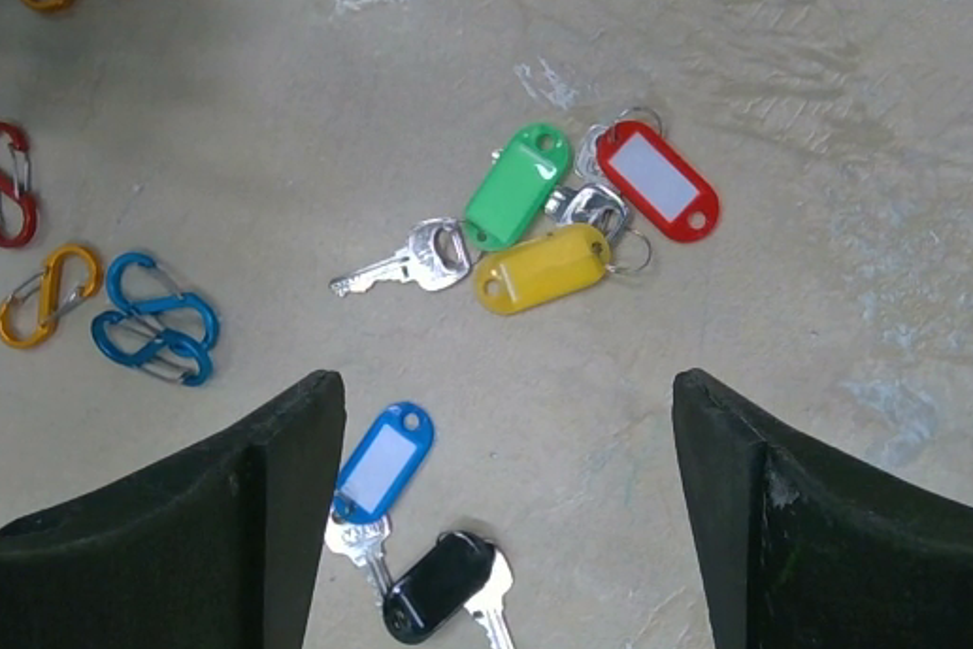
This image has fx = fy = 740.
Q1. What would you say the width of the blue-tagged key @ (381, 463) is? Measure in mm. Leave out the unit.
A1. 23

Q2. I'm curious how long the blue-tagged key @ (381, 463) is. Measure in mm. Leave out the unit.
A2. 51

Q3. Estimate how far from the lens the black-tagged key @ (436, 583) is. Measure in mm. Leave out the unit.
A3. 258

